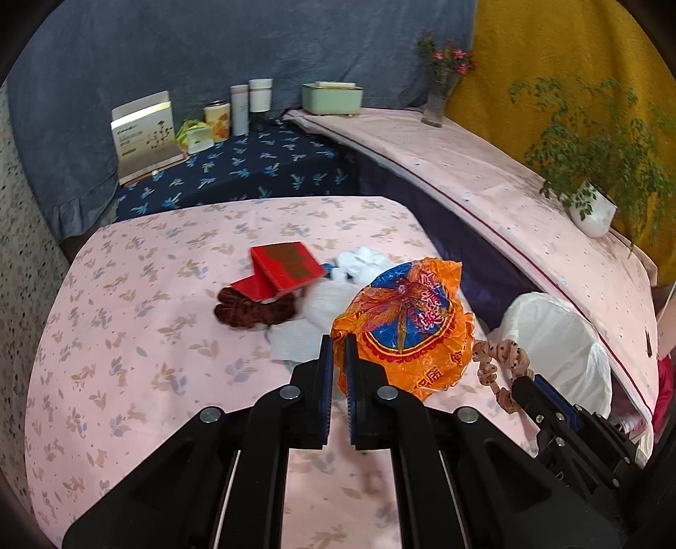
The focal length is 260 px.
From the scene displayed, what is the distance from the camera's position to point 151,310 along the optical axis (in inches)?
10.52

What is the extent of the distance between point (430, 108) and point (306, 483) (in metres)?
1.240

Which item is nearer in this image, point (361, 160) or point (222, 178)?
point (222, 178)

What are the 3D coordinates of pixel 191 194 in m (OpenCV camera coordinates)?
(-0.338, -0.182, 0.508)

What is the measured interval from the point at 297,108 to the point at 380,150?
1.674 feet

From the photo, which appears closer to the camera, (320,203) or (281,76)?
(320,203)

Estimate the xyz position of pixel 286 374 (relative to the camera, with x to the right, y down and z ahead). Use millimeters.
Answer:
(-53, 101, 244)

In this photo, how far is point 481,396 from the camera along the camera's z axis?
0.237 meters

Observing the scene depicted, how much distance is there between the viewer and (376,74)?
2.834ft

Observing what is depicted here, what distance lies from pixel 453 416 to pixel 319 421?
0.041 m

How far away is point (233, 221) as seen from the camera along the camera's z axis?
0.397 meters

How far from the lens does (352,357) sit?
100 millimetres

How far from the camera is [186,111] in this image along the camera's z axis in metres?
0.642

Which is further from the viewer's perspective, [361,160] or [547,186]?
[361,160]

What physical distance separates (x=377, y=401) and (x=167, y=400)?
0.244 m

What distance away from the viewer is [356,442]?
0.214 ft

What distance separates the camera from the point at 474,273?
0.665 meters

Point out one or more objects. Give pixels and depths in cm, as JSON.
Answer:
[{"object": "crumpled plastic bag", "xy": [402, 325], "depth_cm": 15.0}, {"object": "tablecloth", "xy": [140, 321], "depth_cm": 25.4}, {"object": "red envelope", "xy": [287, 266], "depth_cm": 25.8}]
